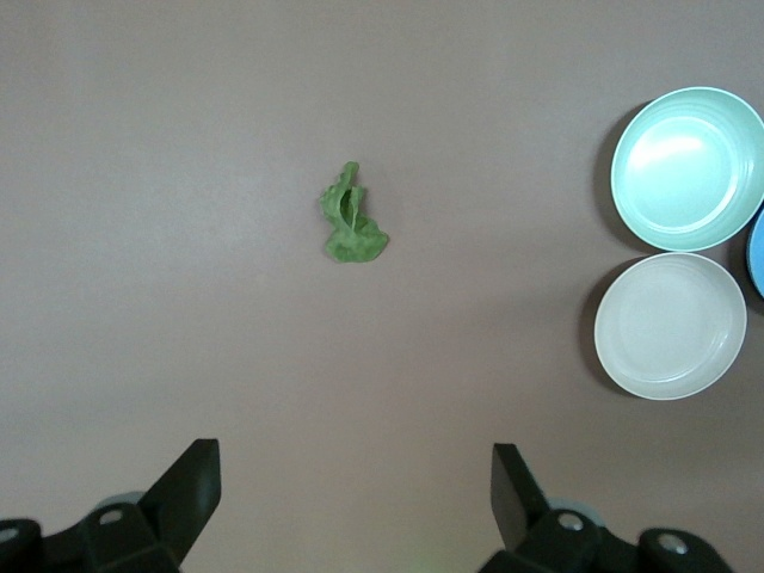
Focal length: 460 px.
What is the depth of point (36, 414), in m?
0.64
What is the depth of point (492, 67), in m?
0.57
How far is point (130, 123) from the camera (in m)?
0.58
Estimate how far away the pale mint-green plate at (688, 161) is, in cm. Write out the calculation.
True size ≈ 19.8 cm
Opposite edges: (687, 88), (687, 251)
Apparent size = 251 − 88 = 163 px
Distance from the camera = focal length × true size ÷ apparent size = 460 × 19.8 ÷ 163 = 55.9 cm
